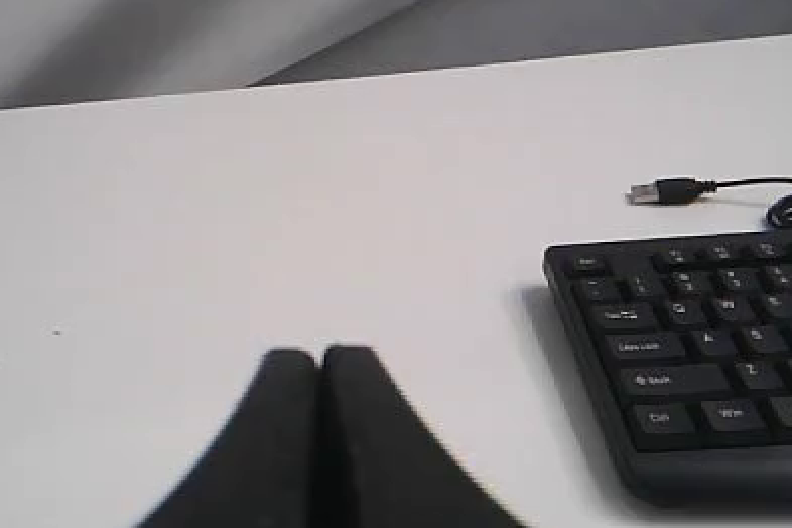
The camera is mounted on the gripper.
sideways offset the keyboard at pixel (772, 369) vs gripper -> From here, 17.2 centimetres to the right.
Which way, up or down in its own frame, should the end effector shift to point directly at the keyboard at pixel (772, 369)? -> Move the gripper down.
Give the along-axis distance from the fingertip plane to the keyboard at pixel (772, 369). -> Looks like 22.9 centimetres.
